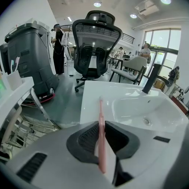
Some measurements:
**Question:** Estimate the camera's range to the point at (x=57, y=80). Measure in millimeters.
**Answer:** 1052 mm

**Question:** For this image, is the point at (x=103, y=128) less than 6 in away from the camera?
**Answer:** Yes

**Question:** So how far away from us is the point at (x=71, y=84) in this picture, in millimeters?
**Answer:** 1165 mm

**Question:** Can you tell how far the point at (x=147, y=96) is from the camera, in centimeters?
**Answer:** 21.4 cm

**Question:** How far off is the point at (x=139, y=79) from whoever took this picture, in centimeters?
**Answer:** 67.4 cm

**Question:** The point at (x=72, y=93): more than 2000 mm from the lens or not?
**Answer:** No

